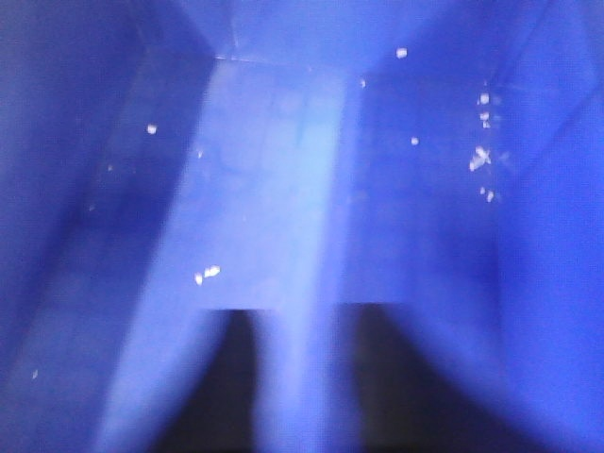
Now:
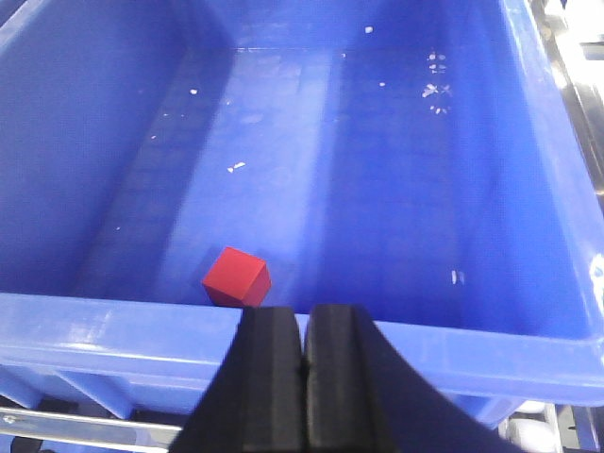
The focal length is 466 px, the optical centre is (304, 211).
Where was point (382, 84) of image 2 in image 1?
[415, 141]
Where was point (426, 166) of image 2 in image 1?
[470, 297]
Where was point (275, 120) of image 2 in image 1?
[264, 192]
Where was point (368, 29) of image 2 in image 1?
[401, 53]
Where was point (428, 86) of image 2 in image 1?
[478, 151]
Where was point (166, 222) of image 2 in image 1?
[104, 369]
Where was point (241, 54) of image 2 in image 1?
[220, 67]
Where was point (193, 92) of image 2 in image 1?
[152, 129]
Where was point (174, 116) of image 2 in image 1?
[122, 172]
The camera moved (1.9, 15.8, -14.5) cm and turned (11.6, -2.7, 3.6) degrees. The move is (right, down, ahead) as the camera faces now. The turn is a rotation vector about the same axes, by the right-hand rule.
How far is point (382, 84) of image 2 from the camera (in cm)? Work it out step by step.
In image 1: (415, 141)
Lens distortion: small
Corrected for the turn = (415, 141) rotated by (-11.6, 2.7, -3.6) degrees = (435, 228)
Shift in y = 228 − 84 = 144 px
Pixels from centre = 228 − 211 = 17 px
Depth = (focal length × move down − pixels from centre × move ahead) ÷ shift = (466 × 15.8 − 17 × (-14.5)) ÷ 144 = (7362.8 − (-246.5)) ÷ 144 = 7609.3 ÷ 144 = 52.8 cm
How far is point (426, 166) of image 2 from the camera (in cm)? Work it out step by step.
In image 1: (470, 297)
Lens distortion: small
Corrected for the turn = (470, 297) rotated by (-11.6, 2.7, -3.6) degrees = (515, 390)
Shift in y = 390 − 166 = 224 px
Pixels from centre = 390 − 211 = 179 px
Depth = (focal length × move down − pixels from centre × move ahead) ÷ shift = (466 × 15.8 − 179 × (-14.5)) ÷ 224 = (7362.8 − (-2595.5)) ÷ 224 = 9958.3 ÷ 224 = 44.5 cm
